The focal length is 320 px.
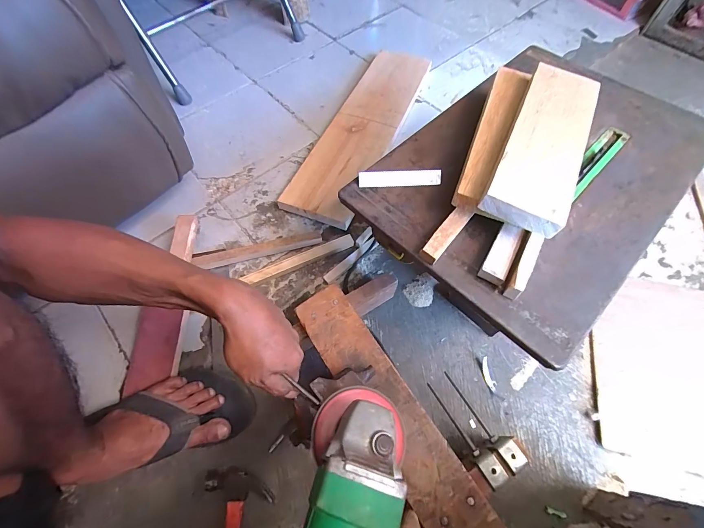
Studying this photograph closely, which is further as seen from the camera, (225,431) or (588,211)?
(225,431)

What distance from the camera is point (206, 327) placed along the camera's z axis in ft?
1.938

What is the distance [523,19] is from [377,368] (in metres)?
1.239

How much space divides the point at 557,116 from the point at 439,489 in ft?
1.578

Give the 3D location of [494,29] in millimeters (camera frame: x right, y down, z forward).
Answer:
(457, -752, 1035)

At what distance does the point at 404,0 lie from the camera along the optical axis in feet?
3.548

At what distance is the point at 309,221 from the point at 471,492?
53.4 centimetres

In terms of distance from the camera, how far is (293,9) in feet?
3.337

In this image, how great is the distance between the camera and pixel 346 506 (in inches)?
8.69

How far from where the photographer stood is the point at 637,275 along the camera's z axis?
2.072 ft

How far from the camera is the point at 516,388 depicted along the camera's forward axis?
1.787 ft

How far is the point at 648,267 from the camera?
641mm

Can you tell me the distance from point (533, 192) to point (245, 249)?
0.492 metres

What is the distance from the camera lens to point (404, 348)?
0.582 metres

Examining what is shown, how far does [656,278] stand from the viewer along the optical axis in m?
0.630

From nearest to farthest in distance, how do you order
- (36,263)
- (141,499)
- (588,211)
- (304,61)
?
(36,263), (588,211), (141,499), (304,61)

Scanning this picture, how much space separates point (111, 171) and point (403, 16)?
3.329 ft

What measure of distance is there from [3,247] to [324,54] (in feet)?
3.164

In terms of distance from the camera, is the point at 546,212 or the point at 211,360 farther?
the point at 211,360

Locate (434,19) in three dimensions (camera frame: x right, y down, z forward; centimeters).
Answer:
(27.0, -79.9, 105.5)

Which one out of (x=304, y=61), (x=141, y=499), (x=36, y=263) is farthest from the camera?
(x=304, y=61)

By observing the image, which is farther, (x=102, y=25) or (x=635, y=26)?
(x=635, y=26)

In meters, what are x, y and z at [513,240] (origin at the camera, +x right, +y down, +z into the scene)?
(0.189, -0.027, 0.378)
